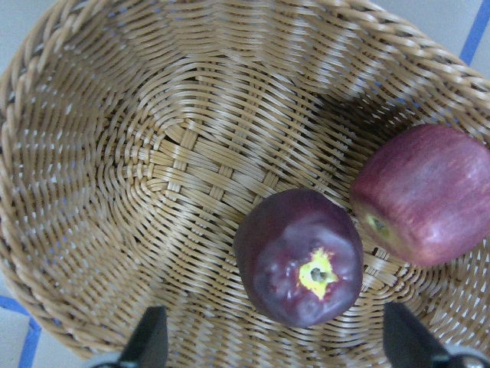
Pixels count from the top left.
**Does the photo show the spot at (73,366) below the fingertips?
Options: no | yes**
yes

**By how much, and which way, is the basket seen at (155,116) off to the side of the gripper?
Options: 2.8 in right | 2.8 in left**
2.8 in left

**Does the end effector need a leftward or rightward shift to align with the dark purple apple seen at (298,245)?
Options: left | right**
right

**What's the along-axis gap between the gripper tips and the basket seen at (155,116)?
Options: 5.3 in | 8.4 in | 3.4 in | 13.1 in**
3.4 in

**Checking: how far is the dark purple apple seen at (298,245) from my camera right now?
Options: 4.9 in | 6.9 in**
6.9 in

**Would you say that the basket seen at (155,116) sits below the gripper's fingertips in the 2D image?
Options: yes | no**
no

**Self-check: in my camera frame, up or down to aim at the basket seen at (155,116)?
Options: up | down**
up

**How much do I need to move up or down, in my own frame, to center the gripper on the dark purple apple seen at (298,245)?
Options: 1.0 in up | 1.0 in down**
1.0 in up

